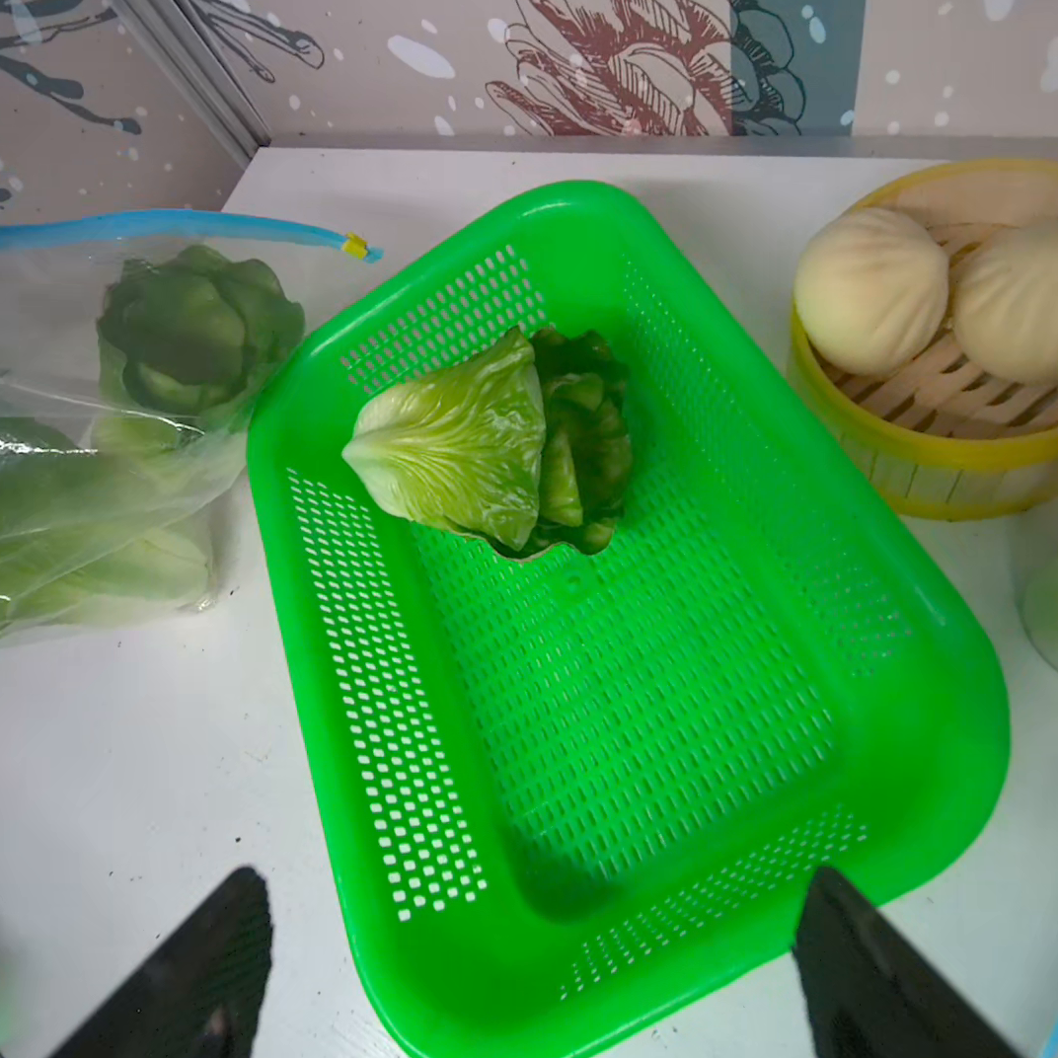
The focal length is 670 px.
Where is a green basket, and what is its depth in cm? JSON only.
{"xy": [500, 1054], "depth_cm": 23.7}
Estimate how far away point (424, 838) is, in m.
0.319
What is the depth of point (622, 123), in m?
0.562
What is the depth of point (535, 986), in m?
0.276
